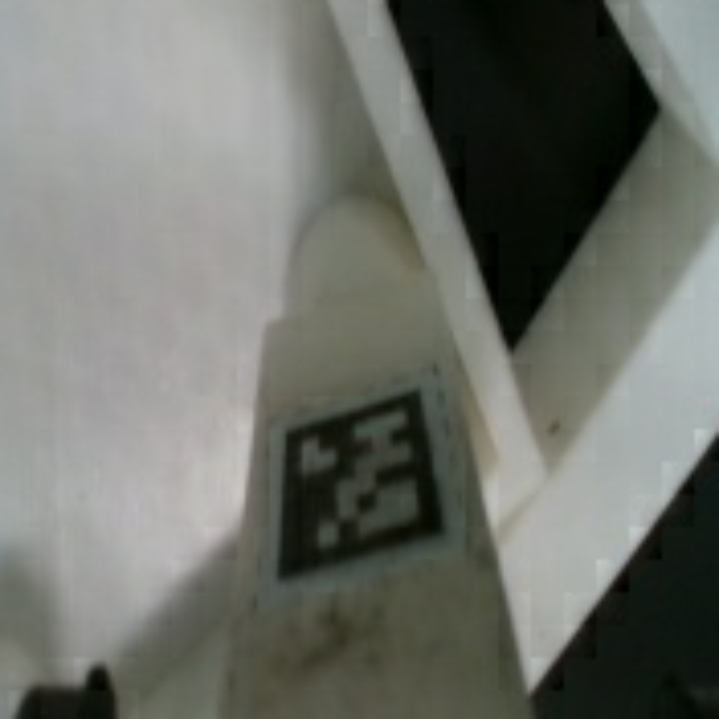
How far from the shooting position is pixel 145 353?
14.3 centimetres

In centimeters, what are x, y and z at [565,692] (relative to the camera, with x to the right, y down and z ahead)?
(5.5, 5.0, 17.4)

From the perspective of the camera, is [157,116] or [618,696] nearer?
[157,116]

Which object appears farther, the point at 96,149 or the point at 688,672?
the point at 688,672

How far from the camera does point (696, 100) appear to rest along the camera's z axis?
109 mm

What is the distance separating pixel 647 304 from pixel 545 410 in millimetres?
23

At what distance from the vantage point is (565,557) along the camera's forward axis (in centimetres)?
13.1

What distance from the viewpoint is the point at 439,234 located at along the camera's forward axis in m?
0.119

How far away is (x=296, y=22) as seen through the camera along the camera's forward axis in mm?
127

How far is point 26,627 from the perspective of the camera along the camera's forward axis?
6.32 inches

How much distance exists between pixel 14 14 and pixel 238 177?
4.6 centimetres

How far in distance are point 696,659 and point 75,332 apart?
16.2 cm

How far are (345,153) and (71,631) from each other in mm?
98

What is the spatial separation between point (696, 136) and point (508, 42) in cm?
3.5

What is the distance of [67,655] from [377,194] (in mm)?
104

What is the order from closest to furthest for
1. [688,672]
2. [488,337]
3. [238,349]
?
[488,337] → [238,349] → [688,672]

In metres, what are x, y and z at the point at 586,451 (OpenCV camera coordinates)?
(0.044, 0.010, 0.126)

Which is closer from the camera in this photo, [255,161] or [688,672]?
[255,161]

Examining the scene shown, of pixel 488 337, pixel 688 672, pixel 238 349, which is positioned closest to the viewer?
pixel 488 337

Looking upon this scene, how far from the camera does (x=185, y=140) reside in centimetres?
13.2

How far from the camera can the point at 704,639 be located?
0.562ft

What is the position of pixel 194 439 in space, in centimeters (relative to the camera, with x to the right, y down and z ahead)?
(-3.9, 1.0, 14.9)

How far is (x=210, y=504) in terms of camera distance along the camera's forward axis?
0.154 m
